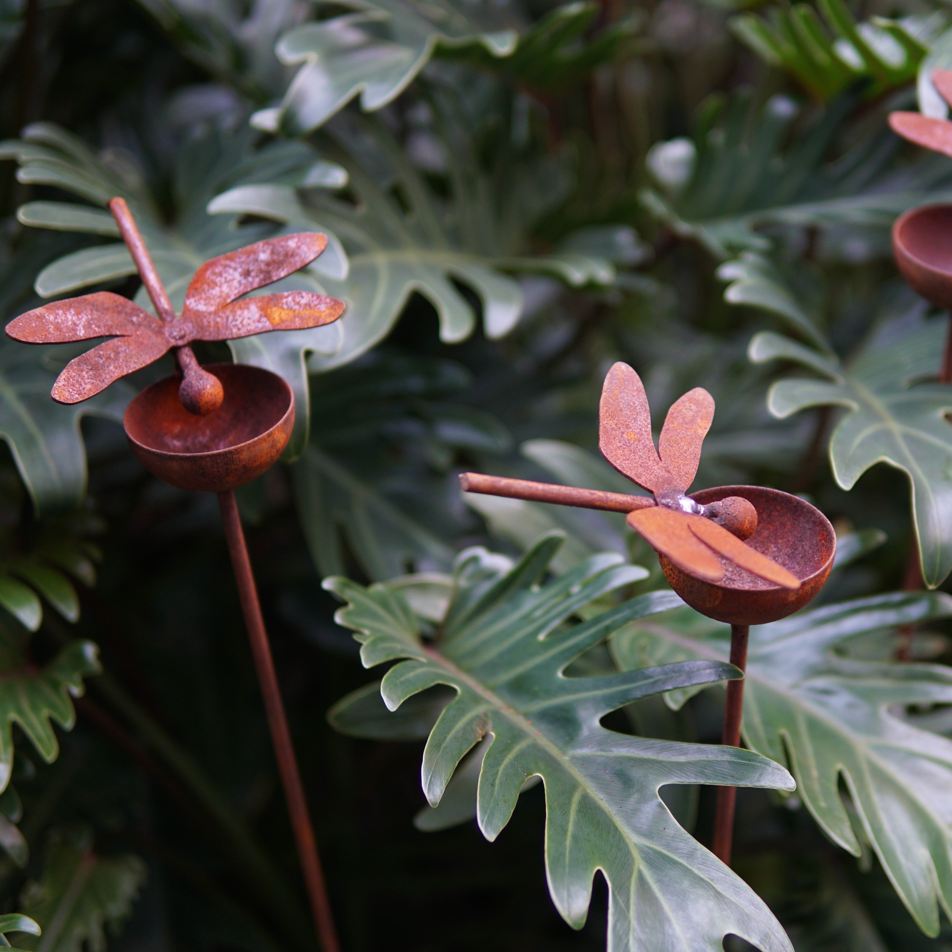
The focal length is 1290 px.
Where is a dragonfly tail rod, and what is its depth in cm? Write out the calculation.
Pixel: (553, 492)
Edges: (460, 481), (652, 506)
Apparent size = √((652 - 460)² + (506 - 481)²) = 194 px
Real size ≈ 7.4 cm
Distance from the camera = focal length · real size / apparent size = 1290 · 7.4 / 194 = 49.2 cm
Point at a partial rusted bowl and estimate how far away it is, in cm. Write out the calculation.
Pixel: (774, 541)
Edges: (696, 609), (822, 514)
Apparent size = √((822 - 696)² + (609 - 514)²) = 158 px
Real size ≈ 6.2 cm
Distance from the camera = focal length · real size / apparent size = 1290 · 6.2 / 158 = 50.6 cm
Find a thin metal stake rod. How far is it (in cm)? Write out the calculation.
Pixel: (732, 741)
Edges: (721, 861), (740, 625)
Apparent size = √((740 - 721)² + (861 - 625)²) = 237 px
Real size ≈ 10.4 cm
Distance from the camera = focal length · real size / apparent size = 1290 · 10.4 / 237 = 56.6 cm
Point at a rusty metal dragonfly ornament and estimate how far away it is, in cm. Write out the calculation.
Pixel: (700, 530)
Edges: (605, 382), (730, 850)
Apparent size = √((730 - 605)² + (850 - 382)²) = 484 px
Real size ≈ 19.2 cm
Distance from the camera = focal length · real size / apparent size = 1290 · 19.2 / 484 = 51.2 cm
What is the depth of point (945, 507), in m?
0.626
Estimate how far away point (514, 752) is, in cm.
57.4
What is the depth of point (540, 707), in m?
0.610
